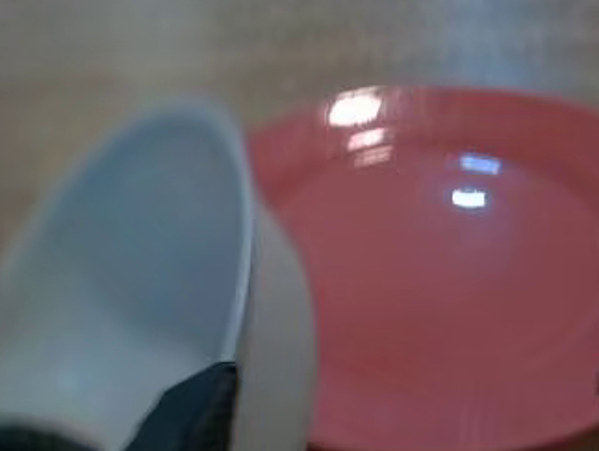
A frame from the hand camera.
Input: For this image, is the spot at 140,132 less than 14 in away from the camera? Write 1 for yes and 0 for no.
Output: 1
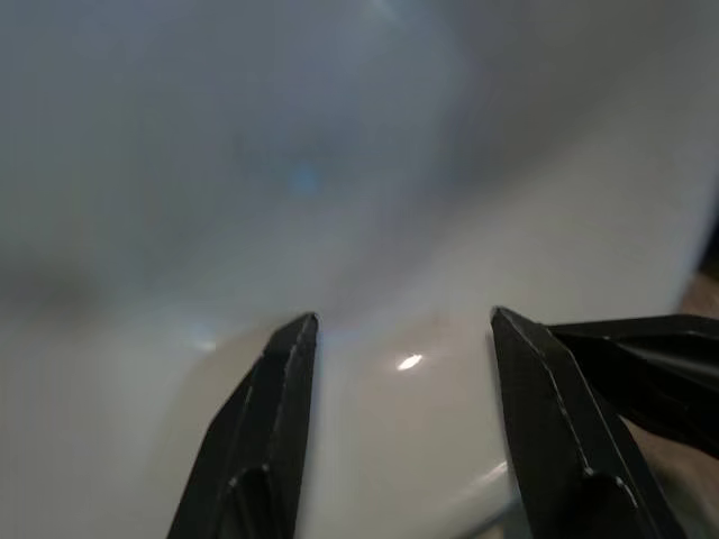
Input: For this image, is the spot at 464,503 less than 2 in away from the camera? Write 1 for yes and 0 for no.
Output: 0
